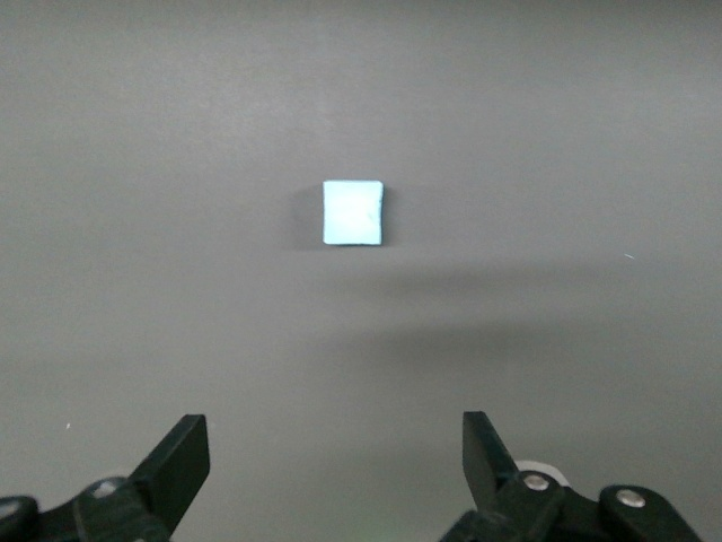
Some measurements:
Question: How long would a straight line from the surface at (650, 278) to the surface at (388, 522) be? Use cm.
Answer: 45.8

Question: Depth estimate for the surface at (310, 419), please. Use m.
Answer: 0.556

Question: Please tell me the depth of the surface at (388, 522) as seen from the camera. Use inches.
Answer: 23.3

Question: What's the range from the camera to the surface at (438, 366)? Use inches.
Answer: 21.2

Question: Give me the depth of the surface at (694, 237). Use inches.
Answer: 19.9

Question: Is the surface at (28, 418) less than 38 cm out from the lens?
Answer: no

